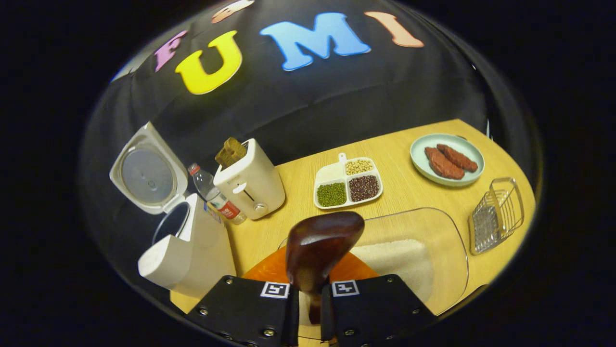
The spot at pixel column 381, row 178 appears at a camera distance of 34 centimetres.
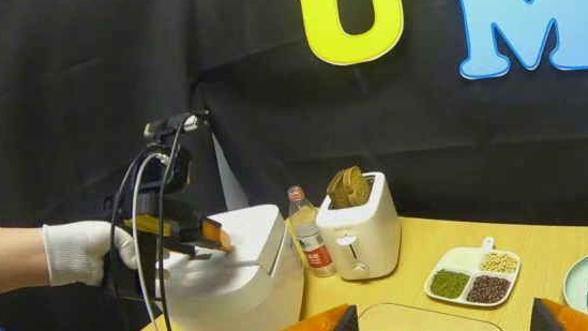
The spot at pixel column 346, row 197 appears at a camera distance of 67 centimetres.
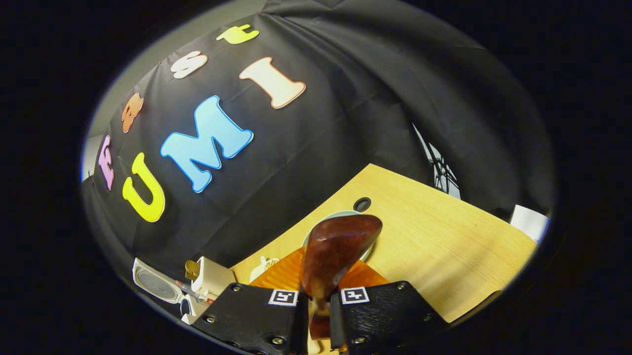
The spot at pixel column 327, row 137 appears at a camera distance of 61 centimetres.
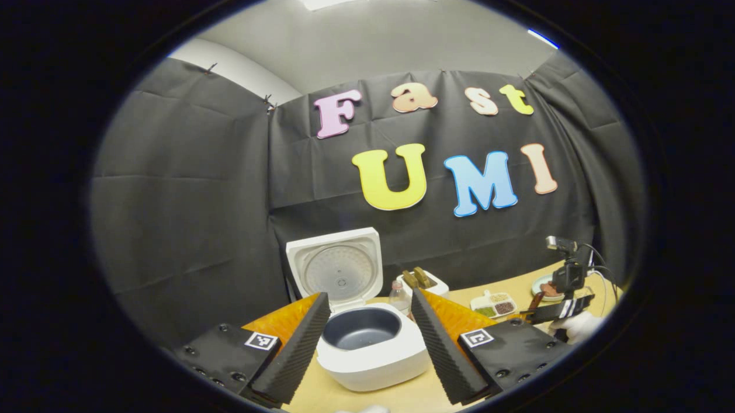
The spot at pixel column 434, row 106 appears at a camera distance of 84 centimetres.
